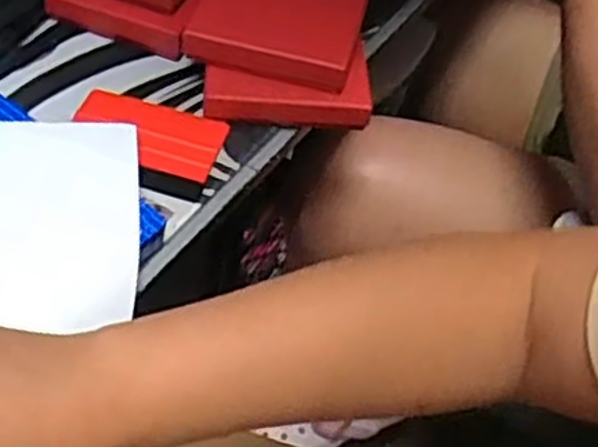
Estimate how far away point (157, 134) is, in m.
0.534
